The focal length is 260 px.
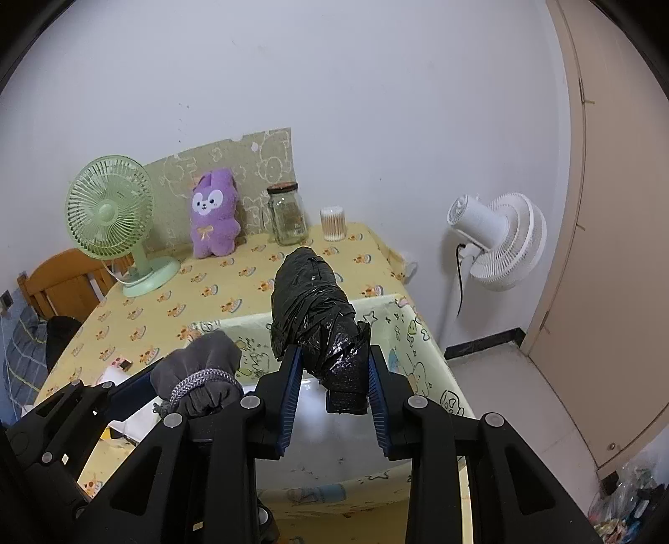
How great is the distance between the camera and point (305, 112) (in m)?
0.54

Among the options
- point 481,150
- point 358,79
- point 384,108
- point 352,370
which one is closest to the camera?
point 352,370

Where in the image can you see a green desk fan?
(111, 218)

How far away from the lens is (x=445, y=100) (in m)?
0.54

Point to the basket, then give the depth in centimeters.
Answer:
[402, 327], 21.5 centimeters

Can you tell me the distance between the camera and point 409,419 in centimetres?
7.2

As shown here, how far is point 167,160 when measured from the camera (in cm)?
54.1

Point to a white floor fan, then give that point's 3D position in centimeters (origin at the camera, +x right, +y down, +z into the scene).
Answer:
(498,239), at (43.1, -12.8, 56.3)

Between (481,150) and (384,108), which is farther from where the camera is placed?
(481,150)

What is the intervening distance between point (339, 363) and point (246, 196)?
649mm

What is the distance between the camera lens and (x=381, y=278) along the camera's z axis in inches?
17.43

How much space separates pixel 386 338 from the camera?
246 mm

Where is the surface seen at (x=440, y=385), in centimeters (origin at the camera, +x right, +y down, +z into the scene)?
(7.1, 6.4, 15.1)

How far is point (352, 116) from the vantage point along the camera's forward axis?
55.8 cm

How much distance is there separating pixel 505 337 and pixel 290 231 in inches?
47.71

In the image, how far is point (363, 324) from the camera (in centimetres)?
11.0

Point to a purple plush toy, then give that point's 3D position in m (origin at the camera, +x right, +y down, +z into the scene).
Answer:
(213, 214), at (-0.284, -0.177, 0.553)

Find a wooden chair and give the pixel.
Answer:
(63, 280)

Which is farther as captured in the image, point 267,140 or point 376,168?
point 376,168

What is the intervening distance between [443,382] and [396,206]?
2.093 feet

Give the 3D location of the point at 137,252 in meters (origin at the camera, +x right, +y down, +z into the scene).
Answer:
(-0.471, -0.085, 0.488)

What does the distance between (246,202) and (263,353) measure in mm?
539
